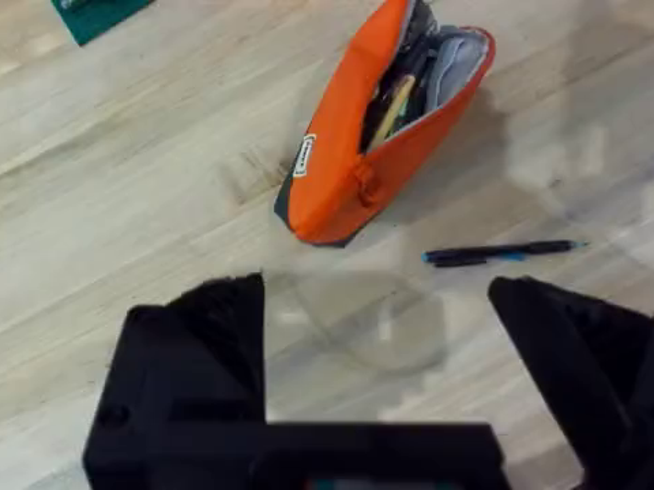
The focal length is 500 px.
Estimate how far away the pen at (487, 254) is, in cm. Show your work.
Real span ≈ 14.4 cm
Edges: (424, 260), (580, 247)
Span in the image = √((580 - 424)² + (260 - 247)²) = 157 px
Depth = focal length × real span / span in the image = 500 × 14.4 / 157 = 45.9 cm
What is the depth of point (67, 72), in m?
0.491
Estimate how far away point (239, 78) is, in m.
0.483
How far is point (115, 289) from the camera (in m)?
0.466
